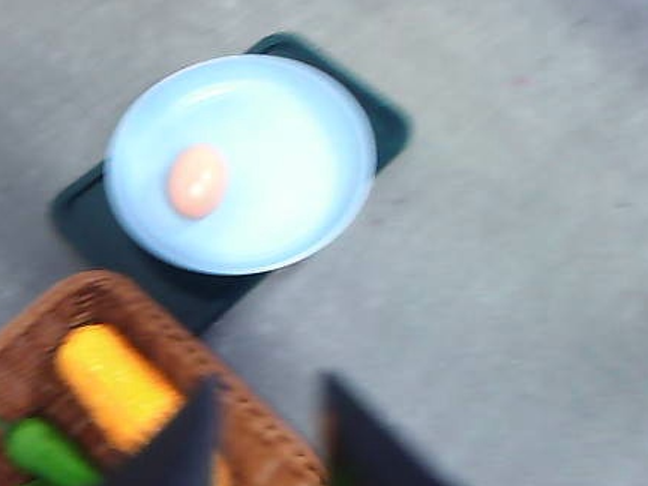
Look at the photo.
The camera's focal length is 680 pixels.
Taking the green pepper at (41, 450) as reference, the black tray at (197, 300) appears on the right side in the photo.
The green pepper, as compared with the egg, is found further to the left in the image.
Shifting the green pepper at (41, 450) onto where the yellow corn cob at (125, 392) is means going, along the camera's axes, 5.0 cm to the right, 3.5 cm up and 0.0 cm forward.
